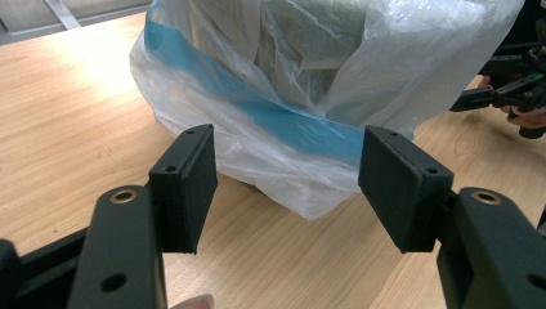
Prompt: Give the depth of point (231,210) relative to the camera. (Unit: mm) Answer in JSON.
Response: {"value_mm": 264}

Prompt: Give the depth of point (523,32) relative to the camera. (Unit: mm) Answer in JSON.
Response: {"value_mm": 338}

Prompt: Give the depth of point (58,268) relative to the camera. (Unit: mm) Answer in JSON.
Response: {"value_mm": 66}

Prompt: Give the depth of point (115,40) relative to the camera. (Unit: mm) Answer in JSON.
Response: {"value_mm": 399}

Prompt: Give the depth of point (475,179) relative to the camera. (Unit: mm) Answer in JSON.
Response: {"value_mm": 332}

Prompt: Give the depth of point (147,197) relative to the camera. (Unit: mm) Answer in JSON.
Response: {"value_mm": 72}

